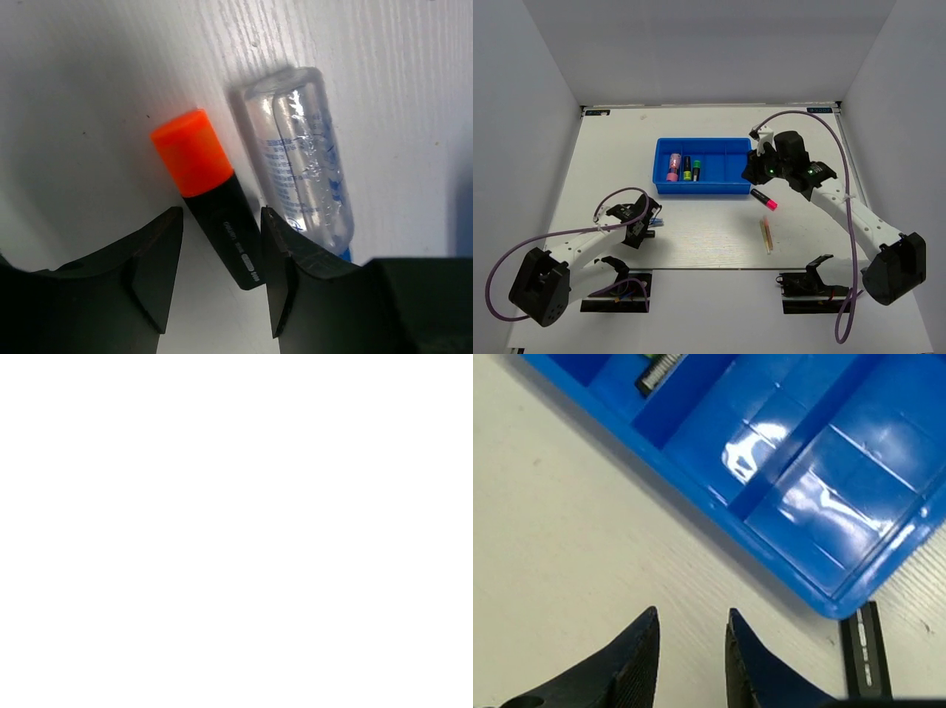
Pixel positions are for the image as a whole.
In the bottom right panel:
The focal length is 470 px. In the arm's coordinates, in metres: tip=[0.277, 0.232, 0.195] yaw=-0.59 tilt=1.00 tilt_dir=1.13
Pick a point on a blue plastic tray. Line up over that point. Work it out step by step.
Blue plastic tray: pixel (806, 501)
Spot straight below the gripper: (760, 615)
Offset right in the image: about 0.032 m
Offset up in the image: about 0.078 m
Image right, in the arm's axes = (cos(yaw), sin(yaw)) = (cos(-0.59), sin(-0.59)) = (0.831, -0.556)
Image up, in the arm's axes = (-sin(yaw), cos(yaw)) = (0.556, 0.831)
Move = offset right * image right + offset up * image up = 0.032 * (0.831, -0.556) + 0.078 * (0.556, 0.831) = (0.070, 0.047) m
Goal = tip + move = (0.277, 0.232) + (0.070, 0.047) = (0.347, 0.279) m
Length of the move = sqrt(0.070^2 + 0.047^2) = 0.084 m
Lined up to begin with (within 0.02 m)? 0.084 >= 0.02, so no
